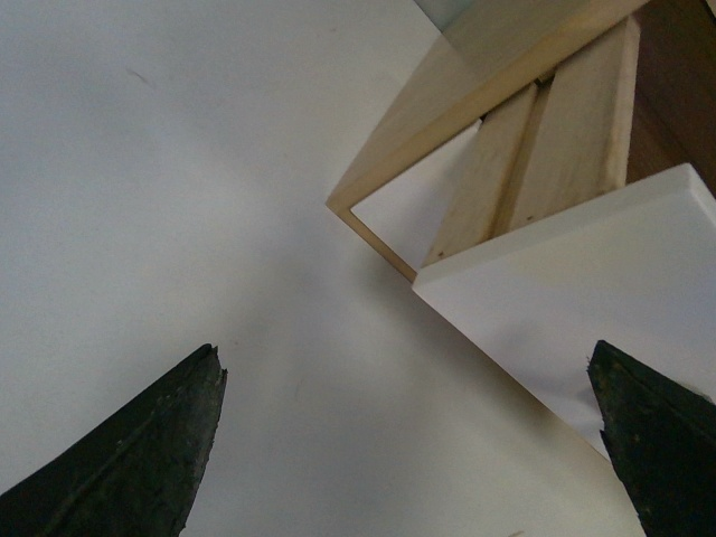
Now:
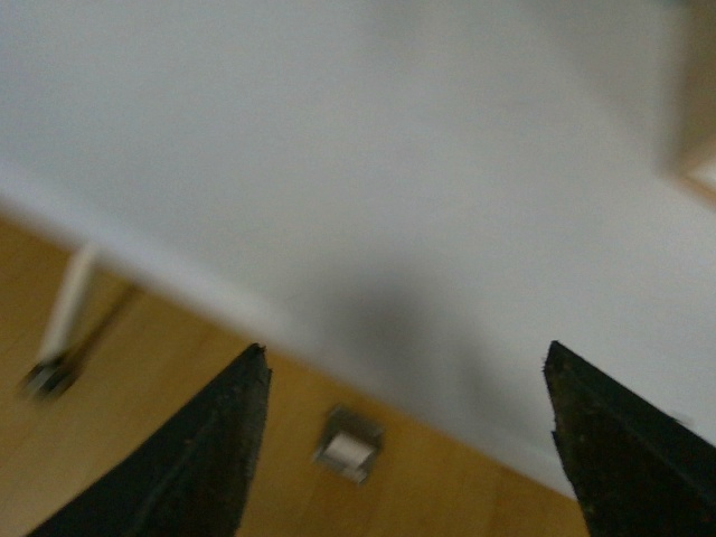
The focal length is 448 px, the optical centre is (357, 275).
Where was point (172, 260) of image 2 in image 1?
out of view
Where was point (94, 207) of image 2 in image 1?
out of view
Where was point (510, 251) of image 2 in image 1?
[15, 242]
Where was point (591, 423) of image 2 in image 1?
on the gripper
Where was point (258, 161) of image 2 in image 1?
out of view
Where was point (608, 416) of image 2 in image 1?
on the gripper
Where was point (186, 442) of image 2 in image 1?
on the gripper
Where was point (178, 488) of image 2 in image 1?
on the gripper
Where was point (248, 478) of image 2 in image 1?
on the gripper
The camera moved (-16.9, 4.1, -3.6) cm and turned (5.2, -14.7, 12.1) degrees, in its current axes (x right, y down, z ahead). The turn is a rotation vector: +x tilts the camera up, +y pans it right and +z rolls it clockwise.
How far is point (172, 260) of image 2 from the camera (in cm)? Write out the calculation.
In image 1: out of view, so can't triangulate
Depth by eye ≈ 18.5 cm
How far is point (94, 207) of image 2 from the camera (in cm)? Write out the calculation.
In image 1: out of view, so can't triangulate
Depth by eye ≈ 18.6 cm
